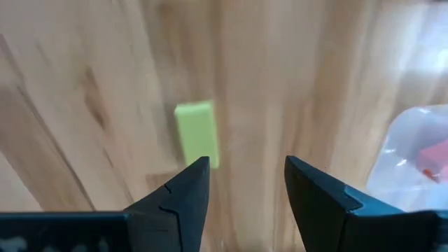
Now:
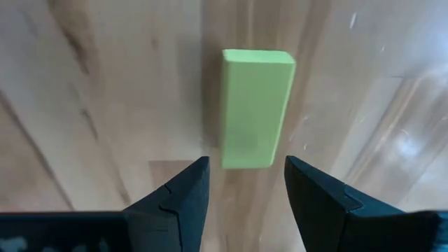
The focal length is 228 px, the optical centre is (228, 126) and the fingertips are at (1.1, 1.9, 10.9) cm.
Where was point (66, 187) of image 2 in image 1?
[91, 196]
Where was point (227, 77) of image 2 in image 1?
[178, 122]
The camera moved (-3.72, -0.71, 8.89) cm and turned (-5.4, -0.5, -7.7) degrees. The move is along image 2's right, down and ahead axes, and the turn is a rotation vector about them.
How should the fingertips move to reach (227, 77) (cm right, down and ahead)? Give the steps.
In image 1: (178, 122)
Lens distortion: small
Corrected for the turn = (178, 122) rotated by (5.4, 0.5, 7.7) degrees = (182, 94)
Parallax in x = 182 - 227 = -45 px
Pixels from centre = 182 - 228 = -46 px
Depth = (focal length * move right - pixels from centre * move ahead) / parallax = (228 * (-3.72) - (-46) * 8.89) / (-45) = (-848.16 - (-408.94)) / (-45) = -439.22 / (-45) = 9.8 cm
Right of the camera = (x - centre x) * depth / focal length = (227 - 228) * 9.8 / 228 = 0.0 cm
Down from the camera = (y - centre y) * depth / focal length = (77 - 126) * 9.8 / 228 = -2.1 cm
Offset = (right, down, depth) - fingertips = (0.0, -2.1, 9.8) - (1.1, 1.9, 10.9) = (-1.1, -4.0, -1.1) cm
Between the fingers? no
